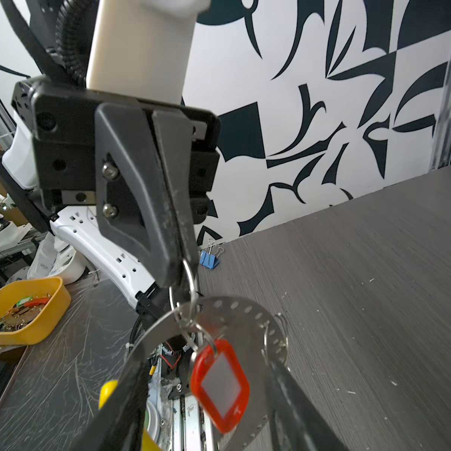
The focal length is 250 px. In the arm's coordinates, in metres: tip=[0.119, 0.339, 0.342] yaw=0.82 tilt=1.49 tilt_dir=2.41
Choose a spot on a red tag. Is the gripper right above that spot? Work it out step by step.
Red tag: pixel (220, 384)
Going straight down, the gripper lands at: (218, 401)
Error right in the picture: about 0.003 m
Error up in the picture: about 0.001 m
Picture right, in the arm's axes = (cos(yaw), sin(yaw)) = (cos(0.82), sin(0.82)) = (0.682, 0.731)
Picture up, in the arm's axes = (-sin(yaw), cos(yaw)) = (-0.731, 0.682)
Move = error right * picture right + error up * picture up = 0.003 * (0.682, 0.731) + 0.001 * (-0.731, 0.682) = (0.001, 0.003) m
Target = tip + move = (0.119, 0.339) + (0.001, 0.003) = (0.120, 0.342) m
Length of the move = sqrt(0.001^2 + 0.003^2) = 0.003 m
Lined up (within 0.02 m)? 0.003 < 0.02, so yes
